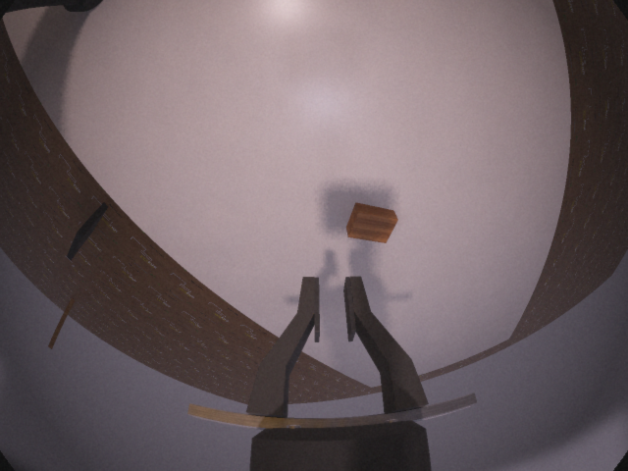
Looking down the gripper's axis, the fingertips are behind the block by 11.9 centimetres.
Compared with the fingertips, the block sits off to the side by 5.3 centimetres to the right.
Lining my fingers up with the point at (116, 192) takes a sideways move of 27.6 centimetres to the left.
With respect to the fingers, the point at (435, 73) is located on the right.
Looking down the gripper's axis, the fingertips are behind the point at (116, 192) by 13.2 centimetres.
